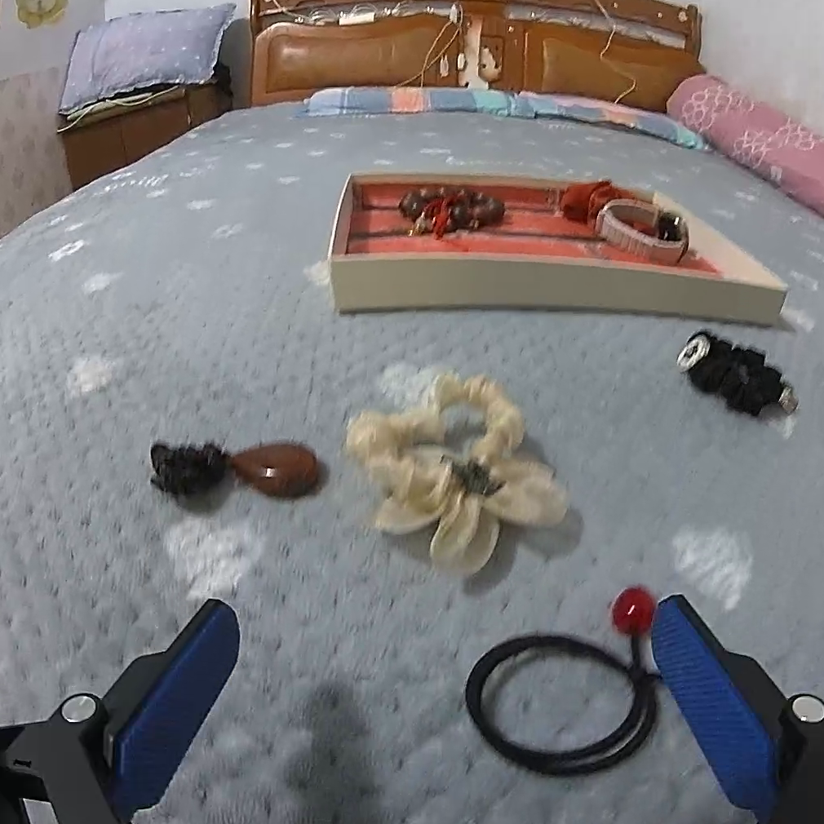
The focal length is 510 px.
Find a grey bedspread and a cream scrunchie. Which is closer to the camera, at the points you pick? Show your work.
Grey bedspread: at (353, 773), depth ≈ 11.3 cm
Cream scrunchie: at (476, 489), depth ≈ 16.8 cm
Depths: 11.3 < 16.8
Closer to the camera: grey bedspread
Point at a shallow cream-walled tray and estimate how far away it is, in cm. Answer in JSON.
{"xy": [381, 268], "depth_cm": 27.1}
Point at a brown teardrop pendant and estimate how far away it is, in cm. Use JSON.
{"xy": [285, 471], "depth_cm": 18.7}
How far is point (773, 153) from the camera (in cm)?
94.8
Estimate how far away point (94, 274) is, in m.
0.340
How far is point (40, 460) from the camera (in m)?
0.186
